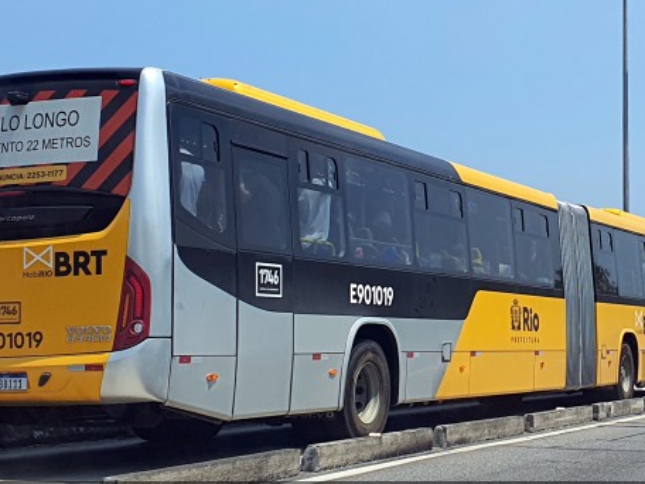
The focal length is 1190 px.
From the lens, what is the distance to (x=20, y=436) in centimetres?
1194

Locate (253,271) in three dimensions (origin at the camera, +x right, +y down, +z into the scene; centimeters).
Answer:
(-60, 25, 1043)

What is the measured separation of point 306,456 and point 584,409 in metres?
7.32

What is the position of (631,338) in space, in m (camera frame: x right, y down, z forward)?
(5.56, 1.74, 21.46)

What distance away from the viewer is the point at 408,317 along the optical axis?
43.3 ft

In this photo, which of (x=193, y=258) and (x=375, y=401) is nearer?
(x=193, y=258)

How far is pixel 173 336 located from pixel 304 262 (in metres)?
2.28

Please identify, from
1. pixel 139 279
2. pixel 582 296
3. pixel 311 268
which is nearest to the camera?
pixel 139 279

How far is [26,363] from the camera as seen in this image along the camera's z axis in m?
9.31

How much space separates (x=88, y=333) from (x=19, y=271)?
32.3 inches

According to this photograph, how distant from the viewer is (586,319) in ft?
62.9

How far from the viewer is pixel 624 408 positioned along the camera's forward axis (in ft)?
58.0

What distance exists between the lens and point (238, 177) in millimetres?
10386

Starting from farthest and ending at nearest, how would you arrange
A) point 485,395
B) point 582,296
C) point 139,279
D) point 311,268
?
point 582,296, point 485,395, point 311,268, point 139,279

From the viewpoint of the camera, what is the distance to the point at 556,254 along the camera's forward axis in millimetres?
18202

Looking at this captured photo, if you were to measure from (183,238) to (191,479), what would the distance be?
1.94 m

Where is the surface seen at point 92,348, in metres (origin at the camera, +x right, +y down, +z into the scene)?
(-1.77, 0.82, 9.17)

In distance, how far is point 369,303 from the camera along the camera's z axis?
487 inches

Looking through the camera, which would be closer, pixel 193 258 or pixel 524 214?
pixel 193 258

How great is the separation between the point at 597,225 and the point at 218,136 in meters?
11.7

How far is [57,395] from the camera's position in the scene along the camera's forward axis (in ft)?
30.1

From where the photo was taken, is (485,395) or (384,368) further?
(485,395)

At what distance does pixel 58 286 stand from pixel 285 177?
270cm
